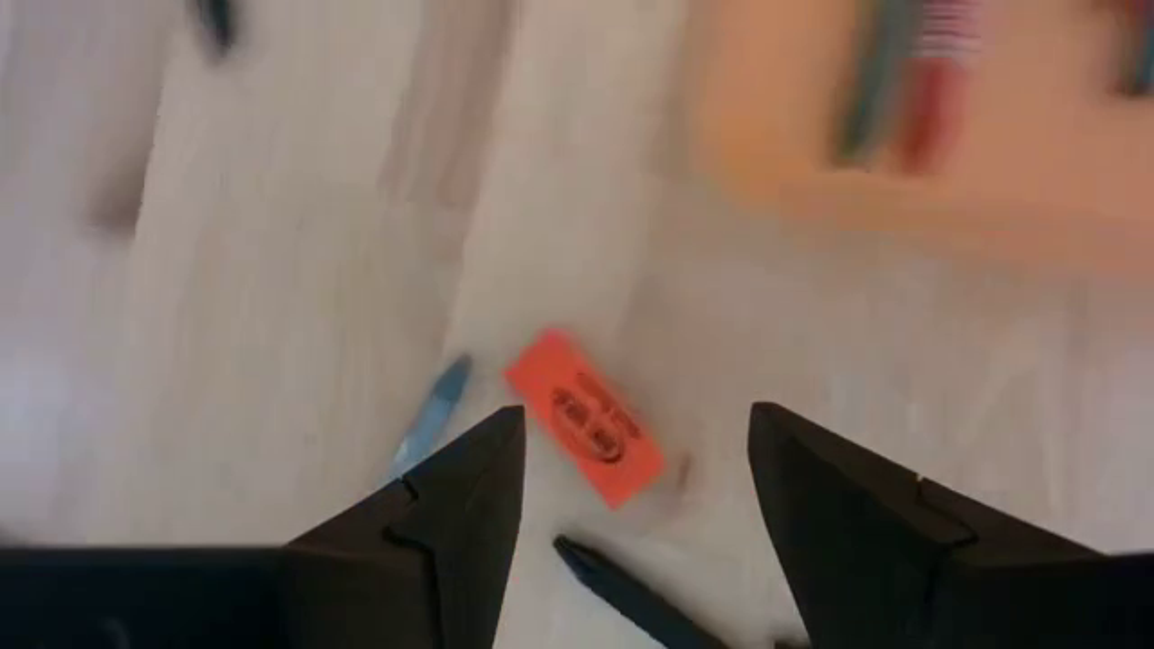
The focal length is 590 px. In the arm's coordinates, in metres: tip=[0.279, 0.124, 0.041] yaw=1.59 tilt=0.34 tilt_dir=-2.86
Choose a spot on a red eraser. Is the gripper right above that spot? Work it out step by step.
Red eraser: pixel (581, 415)
Going straight down, the gripper lands at: (636, 389)
Offset right in the image ≈ -0.015 m
Offset up in the image ≈ -0.008 m
Image right, in the arm's axes = (cos(yaw), sin(yaw)) = (cos(1.59), sin(1.59)) = (-0.019, 1.000)
Image up, in the arm's axes = (-sin(yaw), cos(yaw)) = (-1.000, -0.019)
Move = offset right × image right + offset up × image up = -0.015 × (-0.019, 1.000) + (-0.008) × (-1.000, -0.019) = (0.008, -0.015) m
New position = tip + move = (0.279, 0.124) + (0.008, -0.015) = (0.287, 0.109) m
Distance to move = √(0.008² + (-0.015)²) = 0.017 m
Lined up (within 0.02 m)? 0.017 < 0.02, so yes
